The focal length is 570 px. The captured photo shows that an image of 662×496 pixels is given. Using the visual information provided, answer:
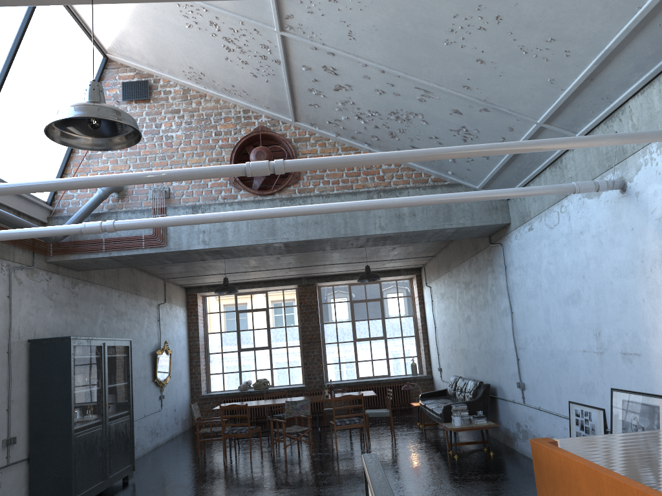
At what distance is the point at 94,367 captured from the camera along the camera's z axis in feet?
27.5

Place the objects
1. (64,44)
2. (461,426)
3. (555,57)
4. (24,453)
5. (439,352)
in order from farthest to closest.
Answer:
(439,352), (461,426), (64,44), (24,453), (555,57)

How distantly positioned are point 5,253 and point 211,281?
857 centimetres

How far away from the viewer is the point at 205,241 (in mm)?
8365

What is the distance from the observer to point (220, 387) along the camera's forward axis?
1691cm

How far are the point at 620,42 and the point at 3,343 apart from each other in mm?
7357

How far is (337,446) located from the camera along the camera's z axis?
10.8 metres

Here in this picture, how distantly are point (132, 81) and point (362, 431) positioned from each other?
24.1ft

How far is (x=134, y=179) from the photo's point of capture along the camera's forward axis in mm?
3892

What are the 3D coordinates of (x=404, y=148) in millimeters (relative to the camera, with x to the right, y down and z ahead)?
(1033, -1406, 8072)

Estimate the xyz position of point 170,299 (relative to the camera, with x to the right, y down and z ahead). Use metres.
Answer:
(-4.15, 1.33, 14.87)

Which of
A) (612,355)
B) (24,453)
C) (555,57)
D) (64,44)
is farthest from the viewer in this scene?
(64,44)

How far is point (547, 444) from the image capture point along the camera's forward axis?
14.1 ft

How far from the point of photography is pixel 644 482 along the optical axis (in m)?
4.42

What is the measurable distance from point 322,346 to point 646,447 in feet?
42.3

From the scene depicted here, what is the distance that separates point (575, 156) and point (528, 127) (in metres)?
0.59

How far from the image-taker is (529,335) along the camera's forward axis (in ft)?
26.3

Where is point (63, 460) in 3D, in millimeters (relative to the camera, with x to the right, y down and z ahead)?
(-3423, 2728, 7341)

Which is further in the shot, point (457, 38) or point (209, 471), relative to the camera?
point (209, 471)

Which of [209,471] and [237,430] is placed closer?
[209,471]

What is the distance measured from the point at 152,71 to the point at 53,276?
11.3 feet

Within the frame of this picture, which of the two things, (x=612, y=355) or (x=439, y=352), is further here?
(x=439, y=352)

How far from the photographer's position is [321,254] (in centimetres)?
1279
